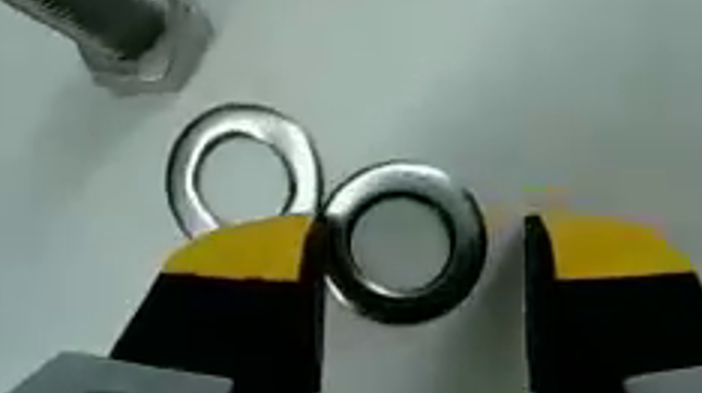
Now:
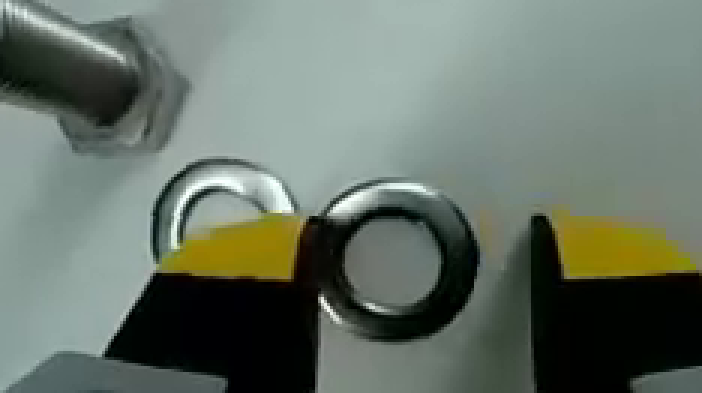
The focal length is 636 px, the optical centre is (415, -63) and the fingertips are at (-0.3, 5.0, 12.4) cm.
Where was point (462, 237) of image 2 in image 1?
[472, 221]
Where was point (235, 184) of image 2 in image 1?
[255, 130]
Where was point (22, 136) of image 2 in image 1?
[44, 64]
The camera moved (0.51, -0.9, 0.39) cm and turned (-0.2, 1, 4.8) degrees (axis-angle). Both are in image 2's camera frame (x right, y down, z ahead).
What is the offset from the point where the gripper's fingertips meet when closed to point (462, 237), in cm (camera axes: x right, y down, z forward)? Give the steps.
Match in image 1: (472, 221)
Lens distortion: too large to triangulate
Depth ~ 12.5 cm
Right of the camera ~ 1.0 cm
Down from the camera ~ 6.4 cm
Offset = (right, down, depth) - fingertips = (1.0, 6.4, 12.5) - (-0.3, 5.0, 12.4) = (1.3, 1.4, 0.1) cm
Would the fingertips close on that exact spot? maybe
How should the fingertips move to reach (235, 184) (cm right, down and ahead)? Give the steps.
Match in image 1: (255, 130)
Lens distortion: too large to triangulate
Depth ~ 13.0 cm
Right of the camera ~ -4.0 cm
Down from the camera ~ 5.5 cm
Offset = (right, down, depth) - fingertips = (-4.0, 5.5, 13.0) - (-0.3, 5.0, 12.4) = (-3.7, 0.5, 0.6) cm
Would the fingertips close on that exact spot? maybe
